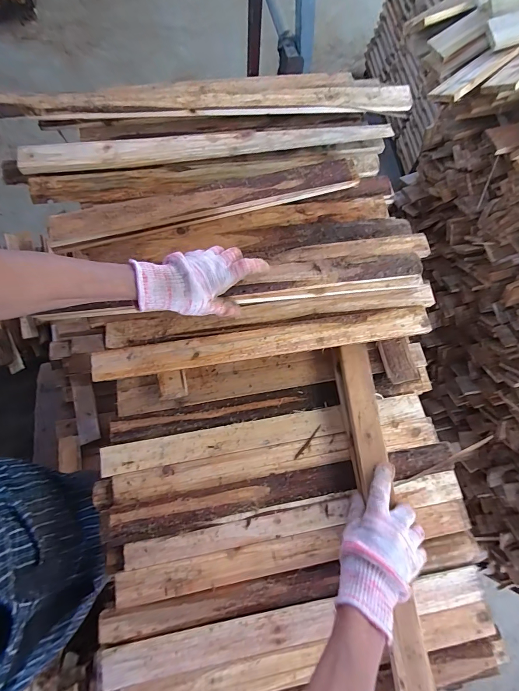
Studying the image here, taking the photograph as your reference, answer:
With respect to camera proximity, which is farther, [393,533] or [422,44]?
[422,44]

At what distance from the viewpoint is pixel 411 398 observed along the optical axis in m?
0.545

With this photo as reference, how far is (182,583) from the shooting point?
44.9 centimetres

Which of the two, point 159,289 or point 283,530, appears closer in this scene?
point 159,289

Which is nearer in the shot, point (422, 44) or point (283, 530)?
point (283, 530)

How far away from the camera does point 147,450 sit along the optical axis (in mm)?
497

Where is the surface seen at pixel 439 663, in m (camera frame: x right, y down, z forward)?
(0.236, 0.417, 0.442)

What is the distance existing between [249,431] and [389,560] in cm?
23.8

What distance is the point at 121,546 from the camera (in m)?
0.462

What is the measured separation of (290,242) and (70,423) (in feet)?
3.886

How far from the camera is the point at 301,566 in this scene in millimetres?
463

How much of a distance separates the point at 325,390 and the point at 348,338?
3.81 inches

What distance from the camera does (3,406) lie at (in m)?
2.175

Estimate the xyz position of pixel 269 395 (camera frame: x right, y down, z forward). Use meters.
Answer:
(0.016, 0.078, 0.531)

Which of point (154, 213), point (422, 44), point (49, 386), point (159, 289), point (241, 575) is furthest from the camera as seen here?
point (49, 386)

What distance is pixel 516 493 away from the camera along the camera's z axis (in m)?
1.162

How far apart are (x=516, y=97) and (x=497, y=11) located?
194 mm

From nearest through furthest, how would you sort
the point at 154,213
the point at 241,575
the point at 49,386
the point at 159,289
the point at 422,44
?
the point at 159,289
the point at 241,575
the point at 154,213
the point at 422,44
the point at 49,386

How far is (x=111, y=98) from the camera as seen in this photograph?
0.547 metres

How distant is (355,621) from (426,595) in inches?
6.72

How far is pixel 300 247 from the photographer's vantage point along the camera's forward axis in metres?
0.538

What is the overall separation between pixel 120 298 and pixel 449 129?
985mm

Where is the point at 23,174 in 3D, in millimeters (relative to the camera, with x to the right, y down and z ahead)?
(-373, -271, 533)
